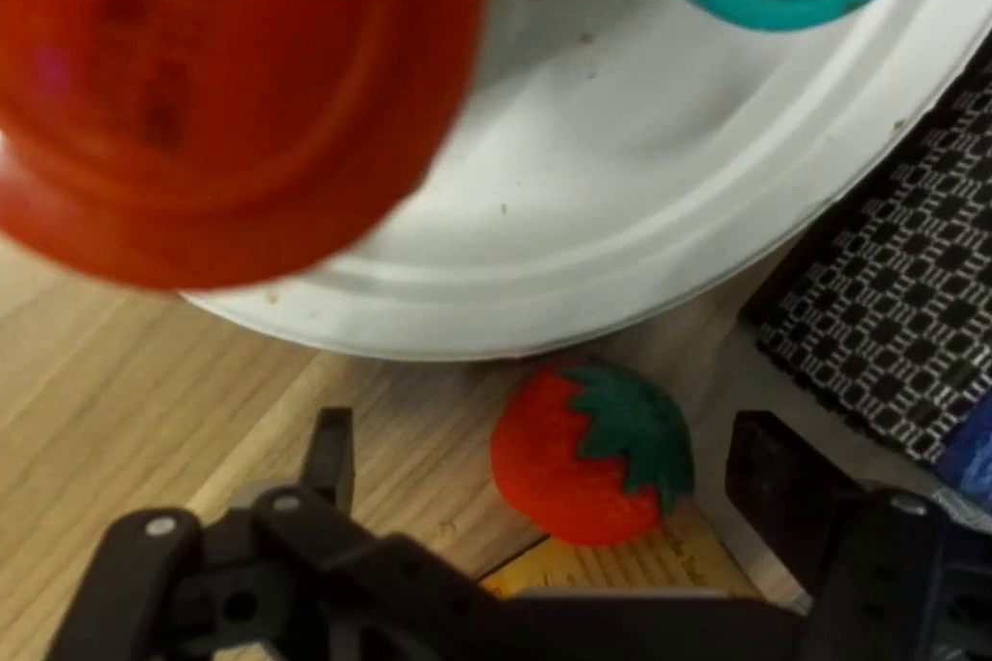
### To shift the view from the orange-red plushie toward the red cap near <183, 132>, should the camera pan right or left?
left

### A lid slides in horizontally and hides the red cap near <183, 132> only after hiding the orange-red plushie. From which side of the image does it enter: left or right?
right

